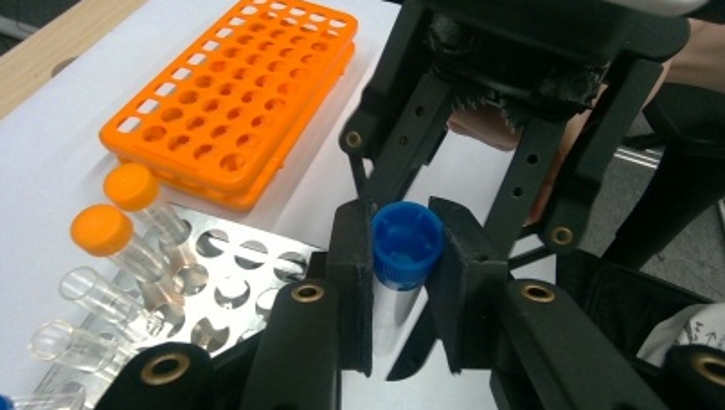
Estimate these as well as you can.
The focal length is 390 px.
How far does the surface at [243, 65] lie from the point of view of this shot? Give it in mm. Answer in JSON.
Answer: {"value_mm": 346}
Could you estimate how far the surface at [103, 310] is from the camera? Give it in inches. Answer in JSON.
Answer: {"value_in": 7.1}
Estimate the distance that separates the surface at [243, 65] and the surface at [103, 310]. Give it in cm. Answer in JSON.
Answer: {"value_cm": 23.9}
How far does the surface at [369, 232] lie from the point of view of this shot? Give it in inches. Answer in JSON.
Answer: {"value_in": 3.6}
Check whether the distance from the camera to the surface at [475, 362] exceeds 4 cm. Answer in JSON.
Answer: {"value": true}
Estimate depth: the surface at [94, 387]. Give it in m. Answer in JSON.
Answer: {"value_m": 0.177}
